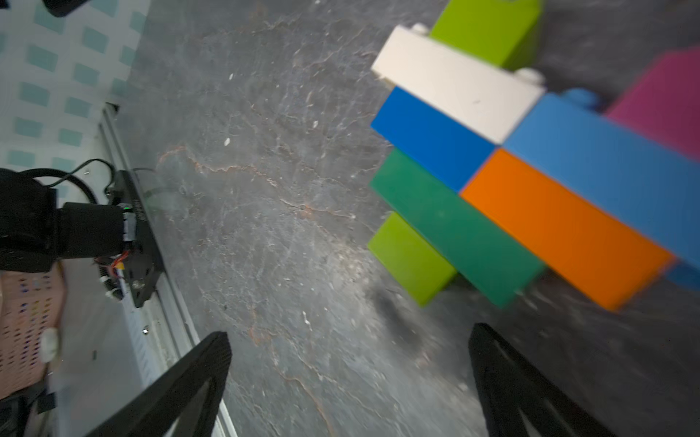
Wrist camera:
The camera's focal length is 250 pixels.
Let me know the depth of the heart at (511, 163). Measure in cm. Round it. 7
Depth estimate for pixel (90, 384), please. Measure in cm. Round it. 38
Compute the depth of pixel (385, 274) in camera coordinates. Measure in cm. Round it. 13
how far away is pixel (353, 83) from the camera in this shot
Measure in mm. 154
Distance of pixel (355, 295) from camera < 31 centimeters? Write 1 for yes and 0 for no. 1
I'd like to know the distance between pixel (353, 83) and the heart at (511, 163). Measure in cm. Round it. 11
